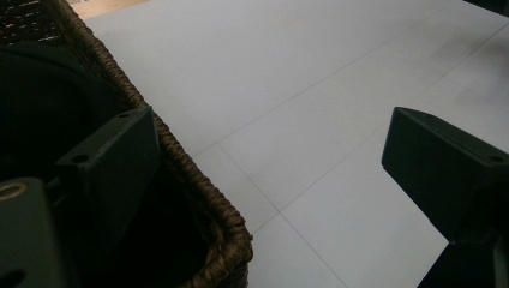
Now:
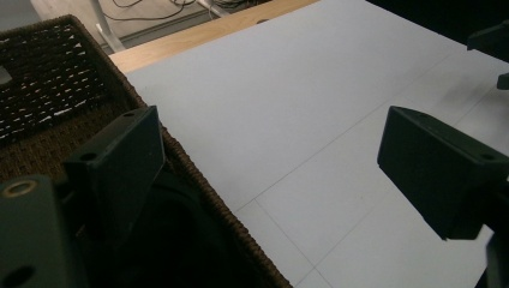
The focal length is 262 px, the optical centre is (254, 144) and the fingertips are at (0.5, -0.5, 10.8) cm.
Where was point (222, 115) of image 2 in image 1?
[190, 62]
